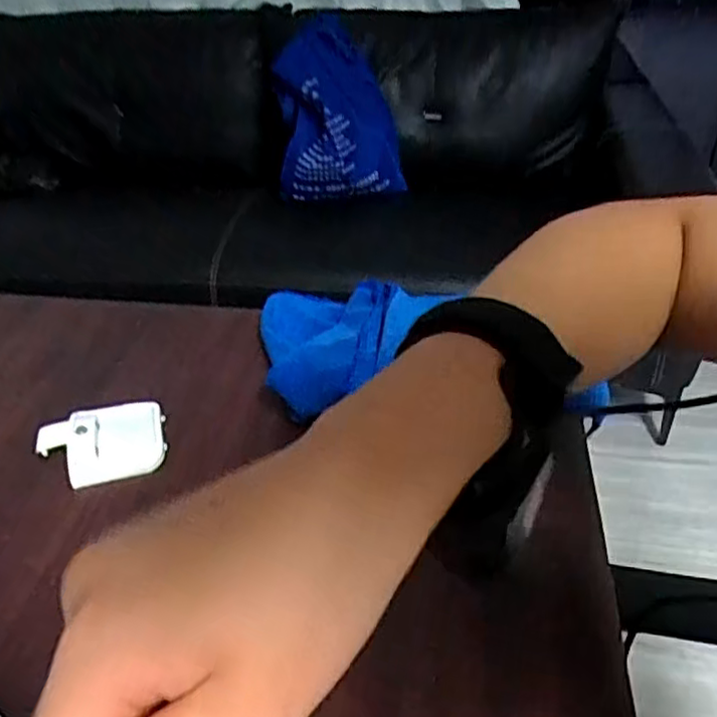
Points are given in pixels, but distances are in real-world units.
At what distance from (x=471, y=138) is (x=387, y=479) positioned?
1.540 metres

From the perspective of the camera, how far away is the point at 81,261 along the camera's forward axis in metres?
1.907

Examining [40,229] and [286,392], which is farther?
[40,229]

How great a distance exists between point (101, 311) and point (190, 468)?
223 mm

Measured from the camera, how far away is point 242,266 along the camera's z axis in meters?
1.414

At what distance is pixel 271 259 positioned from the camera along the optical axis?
142.9 cm

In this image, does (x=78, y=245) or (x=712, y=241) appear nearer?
(x=712, y=241)

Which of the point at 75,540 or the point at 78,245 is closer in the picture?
the point at 75,540

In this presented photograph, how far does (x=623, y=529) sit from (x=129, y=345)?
1.112 metres

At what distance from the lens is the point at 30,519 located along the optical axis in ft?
1.366

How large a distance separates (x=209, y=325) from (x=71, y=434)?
0.548 feet

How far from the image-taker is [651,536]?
4.424ft

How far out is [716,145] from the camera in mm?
2421

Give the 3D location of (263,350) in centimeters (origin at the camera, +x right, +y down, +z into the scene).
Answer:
(-7.6, -0.6, 54.3)

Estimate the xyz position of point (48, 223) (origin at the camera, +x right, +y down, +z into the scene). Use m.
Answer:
(-0.830, -0.361, 1.819)

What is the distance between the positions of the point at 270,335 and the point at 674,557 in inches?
45.18

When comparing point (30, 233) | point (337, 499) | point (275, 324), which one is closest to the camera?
point (337, 499)

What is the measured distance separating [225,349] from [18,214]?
4.922ft

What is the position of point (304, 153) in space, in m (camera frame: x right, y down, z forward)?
(-0.116, -0.435, 1.453)

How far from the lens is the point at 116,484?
437 millimetres

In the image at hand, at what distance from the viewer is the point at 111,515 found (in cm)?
42.2

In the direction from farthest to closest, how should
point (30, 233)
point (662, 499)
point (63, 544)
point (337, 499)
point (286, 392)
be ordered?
point (30, 233)
point (662, 499)
point (286, 392)
point (63, 544)
point (337, 499)

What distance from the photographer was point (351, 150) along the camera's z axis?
1.428 m
